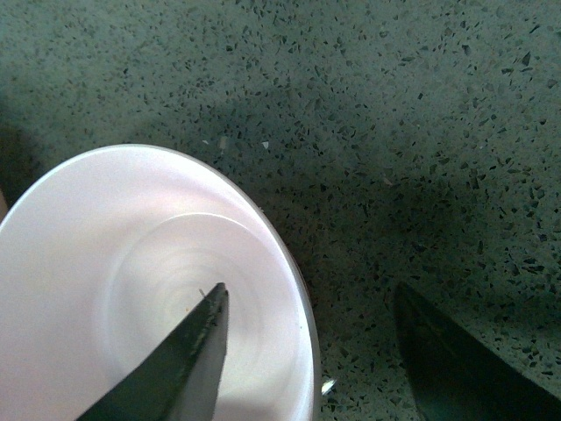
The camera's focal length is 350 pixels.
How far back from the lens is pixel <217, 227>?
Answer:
The camera is 13.6 centimeters from pixel <217, 227>.
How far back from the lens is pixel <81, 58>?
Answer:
The camera is 17.3 centimeters from pixel <81, 58>.
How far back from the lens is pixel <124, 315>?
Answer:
The camera is 14.4 centimeters from pixel <124, 315>.
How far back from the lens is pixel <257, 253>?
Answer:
The camera is 13.0 centimeters from pixel <257, 253>.
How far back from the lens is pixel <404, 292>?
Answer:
The camera is 9.7 centimeters from pixel <404, 292>.
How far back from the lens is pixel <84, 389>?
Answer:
The camera is 13.4 centimeters from pixel <84, 389>.
